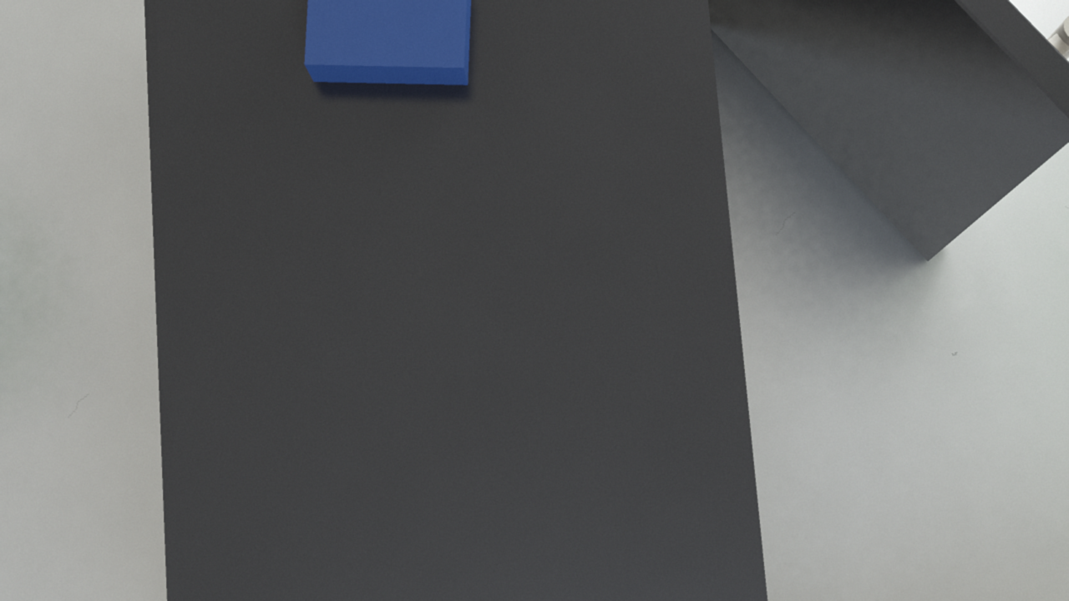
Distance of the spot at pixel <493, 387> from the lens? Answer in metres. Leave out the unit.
0.522

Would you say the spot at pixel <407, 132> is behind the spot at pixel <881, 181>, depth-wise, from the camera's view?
nope

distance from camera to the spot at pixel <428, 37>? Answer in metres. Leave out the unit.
0.523

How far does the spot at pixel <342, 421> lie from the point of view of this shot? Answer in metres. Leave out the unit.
0.522

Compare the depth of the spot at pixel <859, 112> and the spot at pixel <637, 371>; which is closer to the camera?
spot at pixel <637, 371>

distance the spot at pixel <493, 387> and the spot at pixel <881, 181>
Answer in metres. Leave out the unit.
0.288

